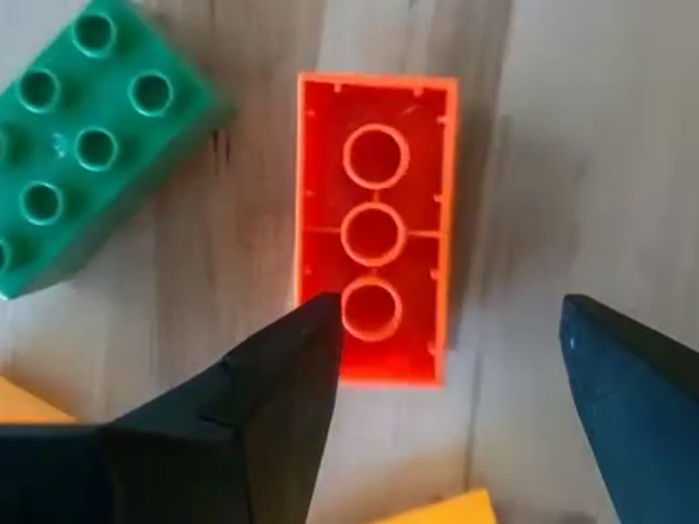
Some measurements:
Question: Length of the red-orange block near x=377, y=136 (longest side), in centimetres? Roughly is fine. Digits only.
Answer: 6

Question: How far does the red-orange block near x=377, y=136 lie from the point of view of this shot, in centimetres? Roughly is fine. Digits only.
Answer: 11

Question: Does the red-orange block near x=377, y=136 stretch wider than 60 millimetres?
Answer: no

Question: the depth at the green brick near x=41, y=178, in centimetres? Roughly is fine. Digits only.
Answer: 11

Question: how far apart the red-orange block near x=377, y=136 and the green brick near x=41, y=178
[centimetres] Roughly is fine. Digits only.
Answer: 7

